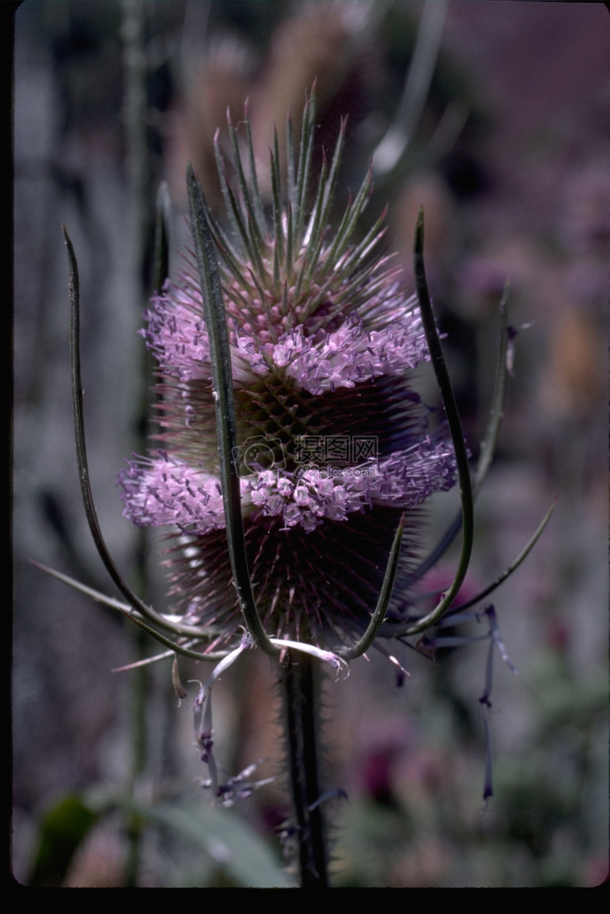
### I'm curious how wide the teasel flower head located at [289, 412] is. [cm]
3.8 centimetres

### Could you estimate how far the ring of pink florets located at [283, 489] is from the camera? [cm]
11.6 centimetres

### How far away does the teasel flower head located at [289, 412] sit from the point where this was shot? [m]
0.121 metres

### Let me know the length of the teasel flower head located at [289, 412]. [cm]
7.2 centimetres

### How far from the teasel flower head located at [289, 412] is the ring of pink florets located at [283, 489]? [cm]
1.1 centimetres

